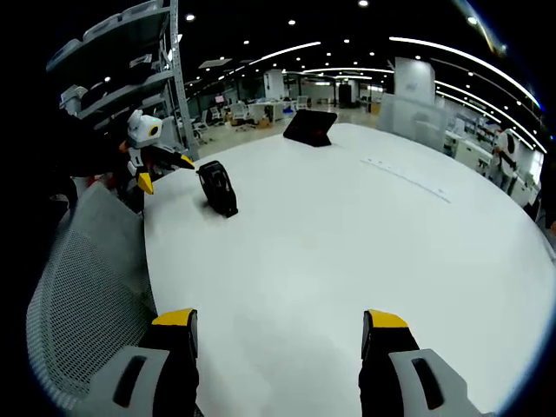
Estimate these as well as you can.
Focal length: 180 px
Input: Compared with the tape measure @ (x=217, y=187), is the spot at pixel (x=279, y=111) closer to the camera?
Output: no
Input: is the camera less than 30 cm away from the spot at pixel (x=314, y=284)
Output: yes
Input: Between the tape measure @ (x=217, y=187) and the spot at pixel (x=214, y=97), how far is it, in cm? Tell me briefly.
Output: Looks like 649.2 cm.
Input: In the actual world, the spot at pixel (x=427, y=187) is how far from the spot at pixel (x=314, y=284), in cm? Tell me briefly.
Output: The distance is about 37.3 cm.
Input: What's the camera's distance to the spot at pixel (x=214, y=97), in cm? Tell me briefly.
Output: Roughly 490.0 cm from the viewpoint.
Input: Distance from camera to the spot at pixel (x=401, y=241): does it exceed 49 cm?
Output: no
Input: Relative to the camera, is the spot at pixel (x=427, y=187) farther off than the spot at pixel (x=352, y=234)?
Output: yes
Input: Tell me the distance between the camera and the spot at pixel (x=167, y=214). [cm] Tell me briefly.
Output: About 34.4 cm from the camera.
